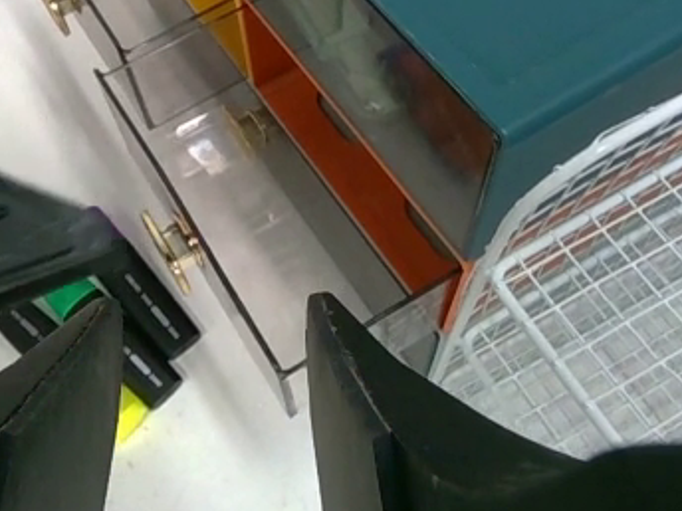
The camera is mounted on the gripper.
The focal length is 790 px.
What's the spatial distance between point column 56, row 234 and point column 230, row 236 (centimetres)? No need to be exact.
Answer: About 21 cm
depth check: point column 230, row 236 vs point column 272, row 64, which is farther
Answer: Point column 230, row 236
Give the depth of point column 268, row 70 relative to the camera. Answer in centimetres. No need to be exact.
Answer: About 39 cm
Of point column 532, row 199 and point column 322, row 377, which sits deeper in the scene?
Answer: Point column 532, row 199
